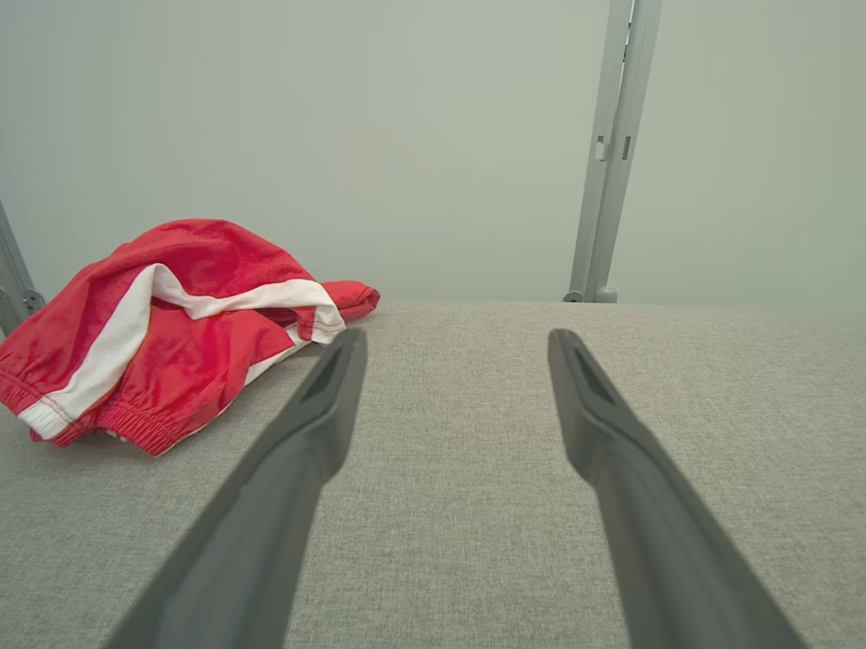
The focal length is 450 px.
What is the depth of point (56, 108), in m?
0.656
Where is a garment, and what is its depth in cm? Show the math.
Location: (167, 334)
Opposite edges: (27, 425), (287, 251)
Size in the image = sqrt((287 - 27)^2 + (425 - 251)^2) = 313 px
Actual size ≈ 19.8 cm
Depth = focal length * actual size / size in the image = 450 * 19.8 / 313 = 28.5 cm
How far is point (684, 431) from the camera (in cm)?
29.0
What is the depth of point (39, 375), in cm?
24.8
